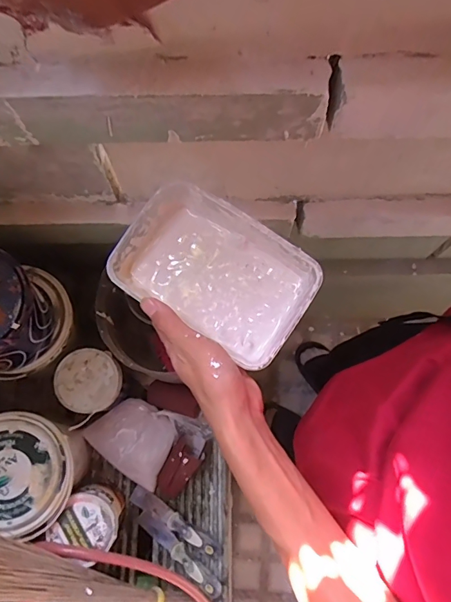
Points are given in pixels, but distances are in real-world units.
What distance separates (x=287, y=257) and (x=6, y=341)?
0.370 m

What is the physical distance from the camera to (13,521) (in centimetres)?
65.8

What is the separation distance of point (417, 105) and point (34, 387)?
0.839 m

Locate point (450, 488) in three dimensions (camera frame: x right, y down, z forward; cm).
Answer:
(15.7, 13.1, 30.2)

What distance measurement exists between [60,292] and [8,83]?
378 mm

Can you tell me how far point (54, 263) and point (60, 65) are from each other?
604 millimetres

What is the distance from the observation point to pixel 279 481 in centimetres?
32.7

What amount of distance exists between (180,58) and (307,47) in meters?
0.128

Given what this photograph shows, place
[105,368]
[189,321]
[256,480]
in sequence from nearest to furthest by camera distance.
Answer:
[256,480]
[189,321]
[105,368]

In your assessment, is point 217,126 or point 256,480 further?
point 217,126

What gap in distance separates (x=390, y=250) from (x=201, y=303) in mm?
684

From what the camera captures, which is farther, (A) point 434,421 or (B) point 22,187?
(B) point 22,187

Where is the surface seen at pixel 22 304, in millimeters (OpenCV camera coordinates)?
(-262, 5, 559)

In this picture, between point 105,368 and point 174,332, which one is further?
point 105,368

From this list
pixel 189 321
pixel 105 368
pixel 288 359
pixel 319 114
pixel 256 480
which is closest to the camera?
pixel 256 480

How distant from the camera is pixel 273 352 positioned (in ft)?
1.227

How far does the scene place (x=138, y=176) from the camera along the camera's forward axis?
0.637 metres

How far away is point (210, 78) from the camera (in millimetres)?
451

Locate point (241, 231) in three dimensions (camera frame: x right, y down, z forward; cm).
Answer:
(1.5, -6.7, 41.6)

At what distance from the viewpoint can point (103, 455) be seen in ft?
2.712

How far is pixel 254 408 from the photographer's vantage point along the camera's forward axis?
0.358 m

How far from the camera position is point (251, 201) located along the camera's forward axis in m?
0.704

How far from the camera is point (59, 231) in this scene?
0.730 m
